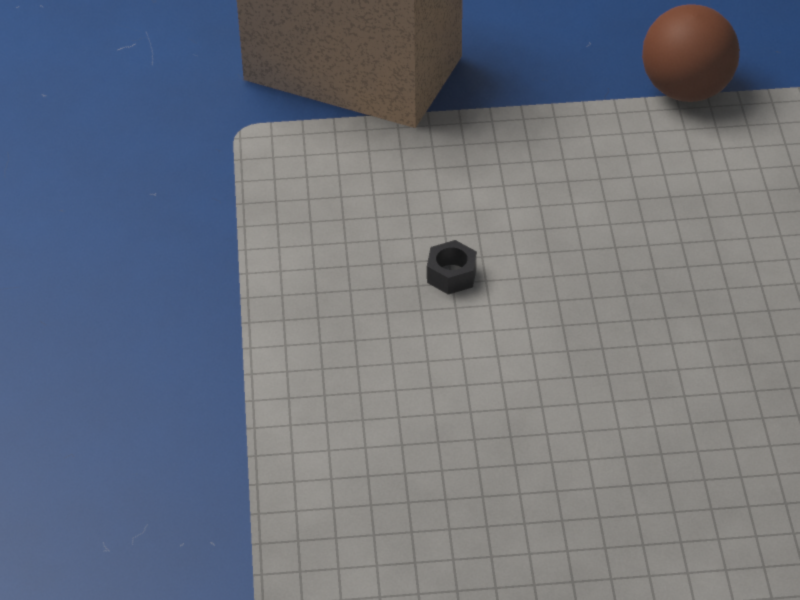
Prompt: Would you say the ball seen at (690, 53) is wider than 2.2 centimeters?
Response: yes

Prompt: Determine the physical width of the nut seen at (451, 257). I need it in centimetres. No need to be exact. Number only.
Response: 2

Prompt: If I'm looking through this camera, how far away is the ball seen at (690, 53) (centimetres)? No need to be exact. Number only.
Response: 91

